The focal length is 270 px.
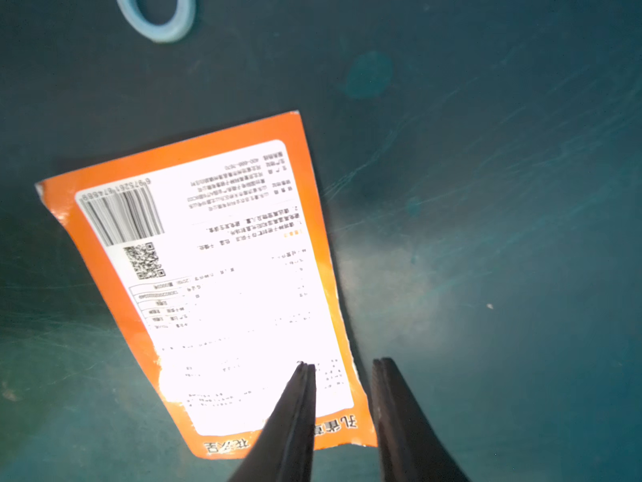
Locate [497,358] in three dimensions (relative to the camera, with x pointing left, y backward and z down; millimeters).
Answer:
(-96, -142, 59)

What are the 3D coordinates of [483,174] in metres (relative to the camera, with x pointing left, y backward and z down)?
(-0.070, -0.111, -0.027)

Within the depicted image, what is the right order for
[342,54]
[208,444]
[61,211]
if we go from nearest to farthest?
1. [342,54]
2. [61,211]
3. [208,444]

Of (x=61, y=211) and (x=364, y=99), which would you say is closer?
(x=364, y=99)

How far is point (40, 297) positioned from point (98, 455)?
4.12 inches

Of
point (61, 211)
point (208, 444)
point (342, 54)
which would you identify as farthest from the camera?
point (208, 444)

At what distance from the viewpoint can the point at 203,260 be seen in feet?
0.42

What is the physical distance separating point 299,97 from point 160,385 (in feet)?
0.52

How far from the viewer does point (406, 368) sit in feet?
0.48

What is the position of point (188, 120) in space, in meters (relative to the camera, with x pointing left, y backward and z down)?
(0.053, -0.112, -0.046)

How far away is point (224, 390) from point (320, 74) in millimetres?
154

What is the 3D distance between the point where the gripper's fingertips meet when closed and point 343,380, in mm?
57

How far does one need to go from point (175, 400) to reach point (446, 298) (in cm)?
15.6

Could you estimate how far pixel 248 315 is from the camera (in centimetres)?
13.7

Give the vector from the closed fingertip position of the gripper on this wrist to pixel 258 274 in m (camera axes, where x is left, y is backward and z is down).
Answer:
(0.040, -0.033, -0.033)

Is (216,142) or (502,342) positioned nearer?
(216,142)

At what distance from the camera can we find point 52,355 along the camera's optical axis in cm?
15.9

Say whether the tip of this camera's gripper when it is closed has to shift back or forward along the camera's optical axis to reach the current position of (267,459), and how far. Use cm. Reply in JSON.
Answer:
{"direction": "back", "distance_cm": 3.6}

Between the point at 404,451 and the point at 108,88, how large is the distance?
152mm

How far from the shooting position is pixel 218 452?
17.2cm

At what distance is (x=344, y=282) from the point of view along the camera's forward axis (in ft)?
0.43

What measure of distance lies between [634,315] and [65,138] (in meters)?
0.28

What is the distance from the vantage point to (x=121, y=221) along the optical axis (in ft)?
0.41

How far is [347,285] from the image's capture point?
132 mm

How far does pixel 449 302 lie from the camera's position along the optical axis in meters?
0.13

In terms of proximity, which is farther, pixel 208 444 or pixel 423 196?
pixel 208 444

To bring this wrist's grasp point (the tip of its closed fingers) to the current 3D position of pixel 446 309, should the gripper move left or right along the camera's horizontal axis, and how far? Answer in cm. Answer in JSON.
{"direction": "right", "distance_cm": 5.2}
